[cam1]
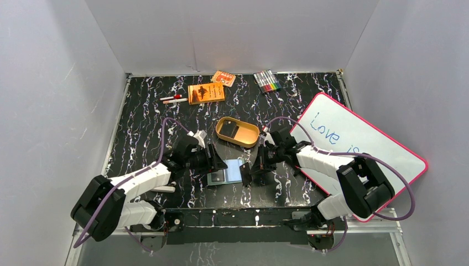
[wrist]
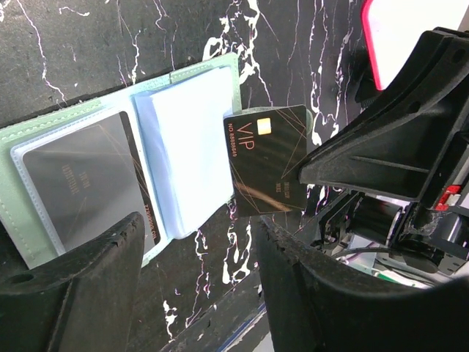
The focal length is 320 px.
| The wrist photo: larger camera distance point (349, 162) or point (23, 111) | point (349, 162) |
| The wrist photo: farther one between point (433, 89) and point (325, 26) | point (325, 26) |
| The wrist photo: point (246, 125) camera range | 21.1 cm |
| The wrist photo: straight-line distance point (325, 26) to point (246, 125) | 15.1 cm |
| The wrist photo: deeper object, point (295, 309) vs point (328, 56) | point (328, 56) |
